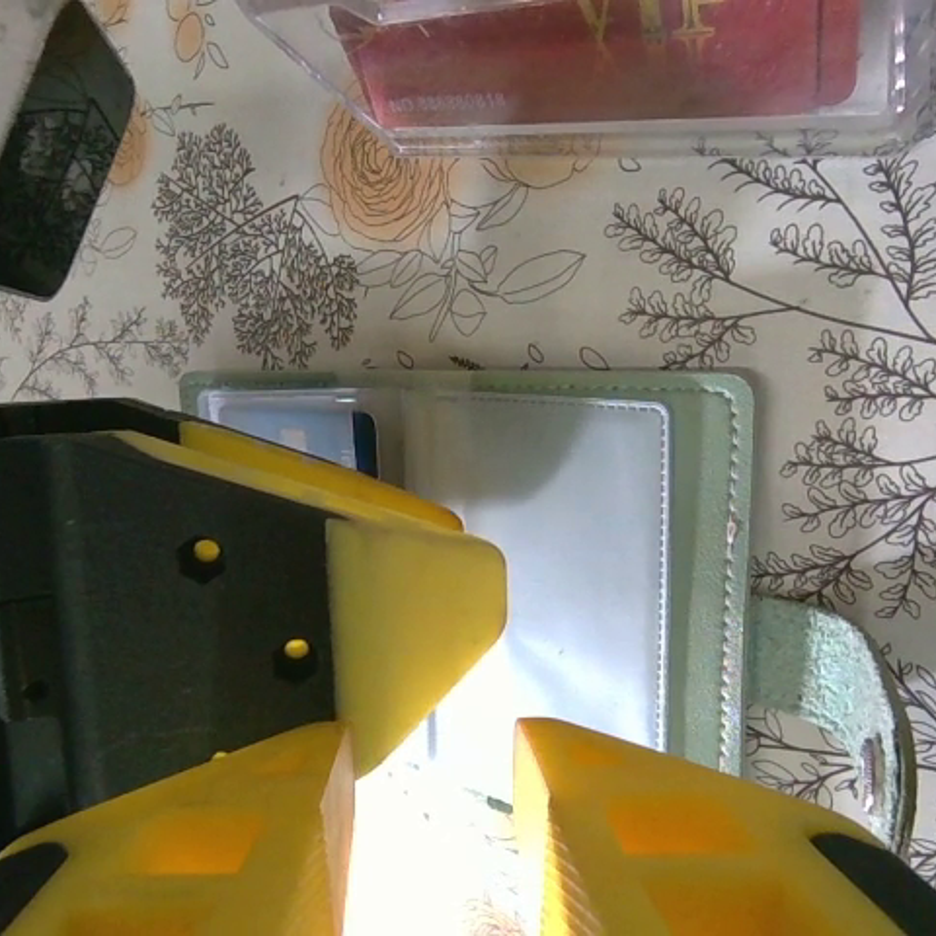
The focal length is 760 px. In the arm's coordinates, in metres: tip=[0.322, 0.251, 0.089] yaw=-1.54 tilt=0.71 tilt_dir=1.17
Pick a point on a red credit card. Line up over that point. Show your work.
Red credit card: at (550, 59)
Spot straight below the gripper: (649, 604)
Gap right in the picture ≈ -0.014 m
Gap up in the picture ≈ 0.097 m
Picture right, in the arm's axes = (cos(yaw), sin(yaw)) = (cos(-1.54), sin(-1.54)) = (0.031, -1.000)
Picture up, in the arm's axes = (-sin(yaw), cos(yaw)) = (1.000, 0.031)
Move = gap right × picture right + gap up × picture up = -0.014 × (0.031, -1.000) + 0.097 × (1.000, 0.031) = (0.097, 0.017) m
Goal = tip + move = (0.322, 0.251) + (0.097, 0.017) = (0.419, 0.268) m
Distance to move = √(0.097² + 0.017²) = 0.098 m
Lined up before the move (within 0.02 m)? 0.098 ≥ 0.02, so no
